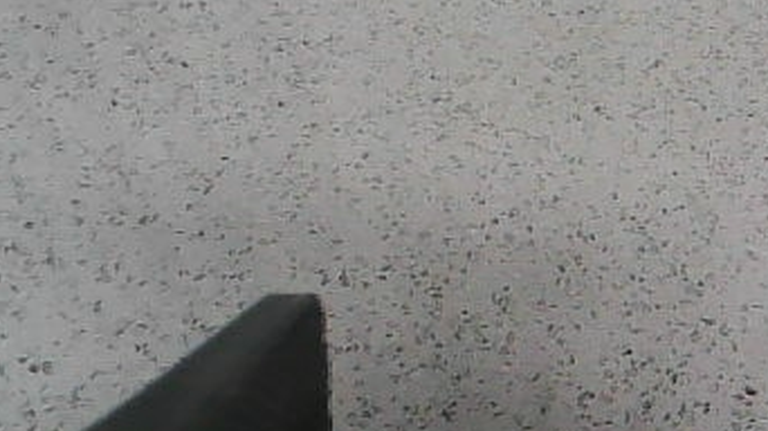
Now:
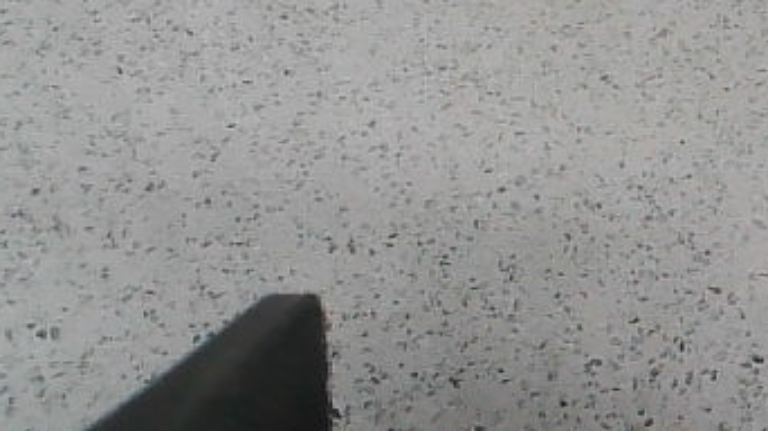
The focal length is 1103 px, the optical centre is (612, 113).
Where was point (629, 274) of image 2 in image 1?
[622, 306]
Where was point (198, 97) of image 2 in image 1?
[192, 129]
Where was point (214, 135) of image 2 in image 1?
[208, 168]
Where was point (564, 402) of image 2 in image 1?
out of view
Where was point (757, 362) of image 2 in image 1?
[750, 394]
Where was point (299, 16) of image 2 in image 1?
[294, 48]
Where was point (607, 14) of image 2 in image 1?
[600, 45]
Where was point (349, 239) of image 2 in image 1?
[342, 271]
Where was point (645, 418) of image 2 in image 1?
out of view
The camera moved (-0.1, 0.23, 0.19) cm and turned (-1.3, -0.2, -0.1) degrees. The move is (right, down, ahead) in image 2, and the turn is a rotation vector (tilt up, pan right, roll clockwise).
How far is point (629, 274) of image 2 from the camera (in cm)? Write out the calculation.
In image 1: (622, 306)
Lens distortion: small
With the camera's turn undone = (622, 306) rotated by (1.3, 0.2, 0.1) degrees = (625, 280)
Shift in y = 280 - 274 = 6 px, too small to triangulate
Depth by eye ≈ 33.0 cm
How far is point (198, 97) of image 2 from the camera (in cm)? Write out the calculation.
In image 1: (192, 129)
Lens distortion: small
With the camera's turn undone = (192, 129) rotated by (1.3, 0.2, 0.1) degrees = (196, 103)
Shift in y = 103 - 97 = 6 px, too small to triangulate
Depth by eye ≈ 36.1 cm
